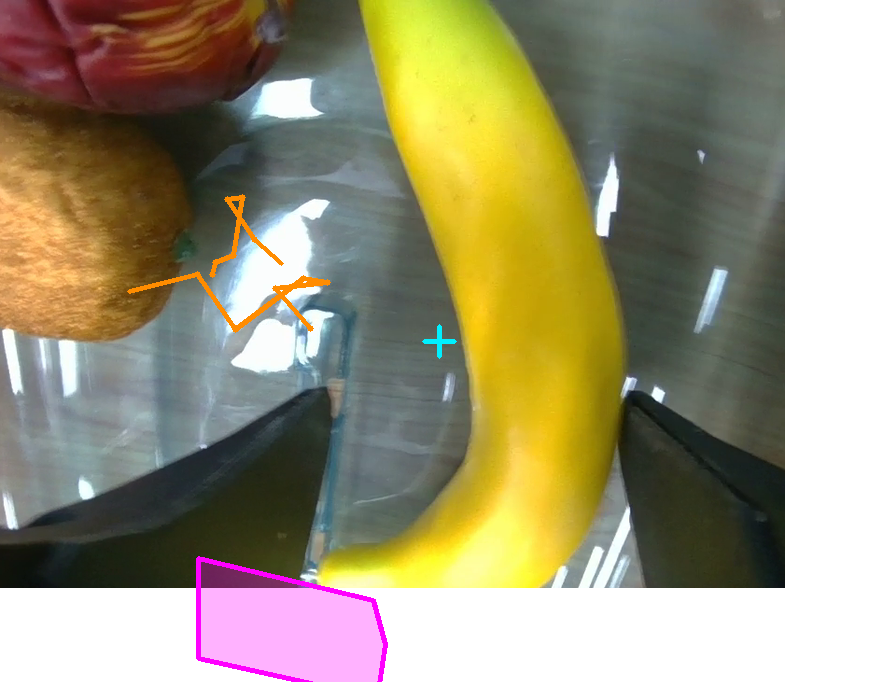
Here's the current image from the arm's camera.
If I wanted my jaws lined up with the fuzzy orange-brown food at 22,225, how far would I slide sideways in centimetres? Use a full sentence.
The sideways correction needed to align the end effector with the fuzzy orange-brown food at 22,225 is 8.1 centimeters left.
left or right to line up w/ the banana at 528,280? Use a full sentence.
From the hand's current position, the banana at 528,280 is to the right.
